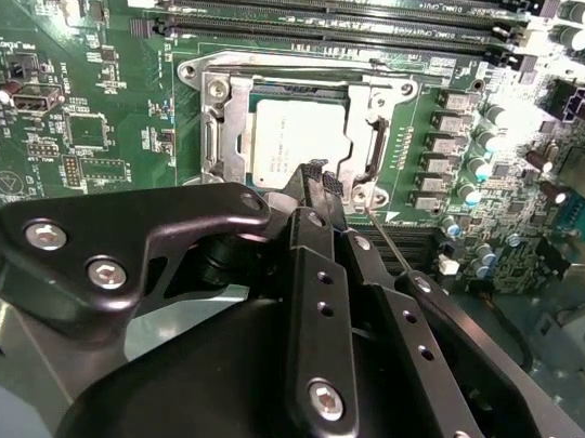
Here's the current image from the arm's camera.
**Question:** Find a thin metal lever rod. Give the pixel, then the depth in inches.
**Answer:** (x=389, y=237), 9.1 inches

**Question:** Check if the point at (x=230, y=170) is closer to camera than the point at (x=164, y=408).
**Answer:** No.

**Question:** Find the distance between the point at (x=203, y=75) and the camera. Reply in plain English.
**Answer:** The image puts the point at (x=203, y=75) at a depth of 6.8 inches.

